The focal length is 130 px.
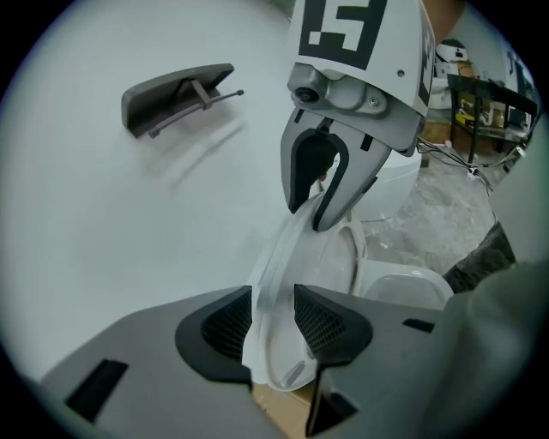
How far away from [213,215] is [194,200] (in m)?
0.062

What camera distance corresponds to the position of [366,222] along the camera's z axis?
35.72 inches

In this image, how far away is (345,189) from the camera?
9.2cm

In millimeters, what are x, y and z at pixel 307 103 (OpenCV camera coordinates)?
(27, -98, 84)

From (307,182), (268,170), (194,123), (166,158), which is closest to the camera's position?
(307,182)

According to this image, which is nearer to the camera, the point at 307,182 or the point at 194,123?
the point at 307,182

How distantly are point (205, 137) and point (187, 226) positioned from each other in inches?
9.19

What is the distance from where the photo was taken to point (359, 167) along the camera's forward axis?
7.8 centimetres

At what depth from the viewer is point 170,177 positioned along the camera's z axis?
0.229 m

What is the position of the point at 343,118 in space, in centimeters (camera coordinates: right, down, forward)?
(5.0, -7.4, 7.3)

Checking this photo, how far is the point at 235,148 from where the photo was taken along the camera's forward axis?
0.356m

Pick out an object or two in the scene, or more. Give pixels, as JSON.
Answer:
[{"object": "toilet lid", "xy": [277, 256]}]

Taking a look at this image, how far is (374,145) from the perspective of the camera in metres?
0.066

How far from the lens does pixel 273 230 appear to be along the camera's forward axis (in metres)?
0.502

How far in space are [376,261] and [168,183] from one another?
2.116 ft

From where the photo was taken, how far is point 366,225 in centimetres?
89.3

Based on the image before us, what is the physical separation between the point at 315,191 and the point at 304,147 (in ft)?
2.434

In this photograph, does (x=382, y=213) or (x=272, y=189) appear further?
(x=382, y=213)
